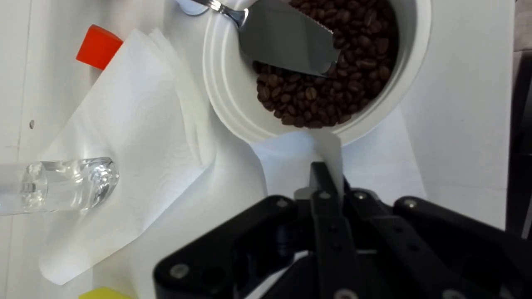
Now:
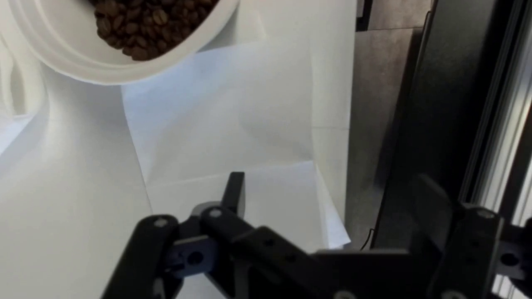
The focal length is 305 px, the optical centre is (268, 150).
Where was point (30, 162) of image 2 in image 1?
[197, 199]
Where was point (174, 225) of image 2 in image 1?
on the gripper
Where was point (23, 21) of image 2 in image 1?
[216, 95]
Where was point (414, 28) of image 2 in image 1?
[524, 52]
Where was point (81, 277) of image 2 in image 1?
out of view
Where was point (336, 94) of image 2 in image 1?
[493, 155]
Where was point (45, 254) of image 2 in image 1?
hidden
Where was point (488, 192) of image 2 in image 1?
out of view
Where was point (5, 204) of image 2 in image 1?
[175, 231]
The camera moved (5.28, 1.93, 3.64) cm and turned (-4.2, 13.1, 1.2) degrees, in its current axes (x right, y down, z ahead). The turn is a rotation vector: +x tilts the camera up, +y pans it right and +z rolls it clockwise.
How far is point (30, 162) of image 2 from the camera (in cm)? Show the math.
In image 1: (197, 199)
Lens distortion: small
With the camera's turn undone = (197, 199) rotated by (4.2, -13.1, -1.2) degrees = (120, 182)
Shift in x = 120 - 30 = 90 px
Pixels from centre = 120 - 268 = -148 px
Depth = (focal length · move right - pixels from centre · move ahead) / shift = (305 · 5.28 - (-148) · 3.64) / 90 = (1610.4 - (-538.72)) / 90 = 2149.12 / 90 = 23.9 cm
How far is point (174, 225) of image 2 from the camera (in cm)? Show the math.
In image 1: it moves with the camera, so can't triangulate
Depth by eye ≈ 10.7 cm
